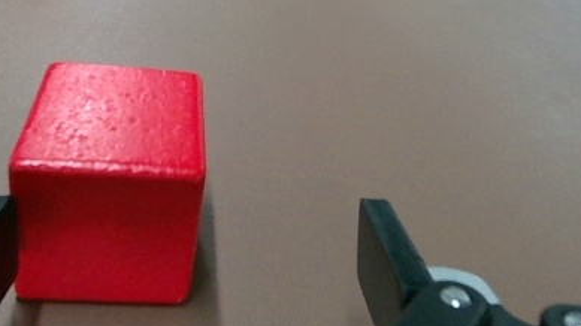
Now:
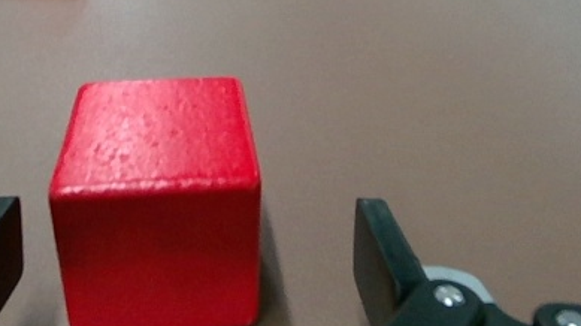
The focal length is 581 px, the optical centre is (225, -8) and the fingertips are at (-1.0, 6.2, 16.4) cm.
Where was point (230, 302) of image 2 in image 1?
[164, 280]
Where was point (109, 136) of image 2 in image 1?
[71, 116]
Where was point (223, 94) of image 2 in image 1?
[183, 88]
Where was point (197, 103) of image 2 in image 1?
[158, 94]
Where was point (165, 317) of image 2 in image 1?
[103, 287]
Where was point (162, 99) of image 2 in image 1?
[125, 86]
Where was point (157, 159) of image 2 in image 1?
[113, 143]
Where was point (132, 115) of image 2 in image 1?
[95, 99]
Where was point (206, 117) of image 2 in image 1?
[164, 108]
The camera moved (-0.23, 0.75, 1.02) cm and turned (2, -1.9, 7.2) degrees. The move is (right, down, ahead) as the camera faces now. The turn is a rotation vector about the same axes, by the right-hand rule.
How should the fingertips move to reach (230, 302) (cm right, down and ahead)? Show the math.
In image 1: (164, 280)
Lens distortion: small
With the camera's turn undone = (164, 280) rotated by (-2, 1.9, -7.2) degrees = (221, 309)
Disparity in x = 221 − 230 = -9 px, too small to triangulate
Depth by eye ≈ 14.5 cm
Right of the camera = (x − centre x) × depth / focal length = (230 − 225) × 14.5 / 581 = 0.1 cm
Down from the camera = (y − centre y) × depth / focal length = (302 − (-8)) × 14.5 / 581 = 7.7 cm
Offset = (right, down, depth) − fingertips = (0.1, 7.7, 14.5) − (-1.0, 6.2, 16.4) = (1.1, 1.5, -1.9) cm
Between the fingers? maybe
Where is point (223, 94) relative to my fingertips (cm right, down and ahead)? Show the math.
In image 1: (183, 88)
Lens distortion: small
With the camera's turn undone = (183, 88) rotated by (-2, 1.9, -7.2) degrees = (216, 112)
Disparity in y = 112 − 94 = 18 px
Pixels from centre = 112 − (-8) = 120 px
Depth = (focal length × move down − pixels from centre × move ahead) / disparity = (581 × 0.75 − 120 × 1.02) / 18 = (435.75 − 122.4) / 18 = 313.35 / 18 = 17.4 cm
Right of the camera = (x − centre x) × depth / focal length = (223 − 225) × 17.4 / 581 = -0.1 cm
Down from the camera = (y − centre y) × depth / focal length = (94 − (-8)) × 17.4 / 581 = 3.1 cm
Offset = (right, down, depth) − fingertips = (-0.1, 3.1, 17.4) − (-1.0, 6.2, 16.4) = (0.9, -3.1, 1.0) cm
Between the fingers? no
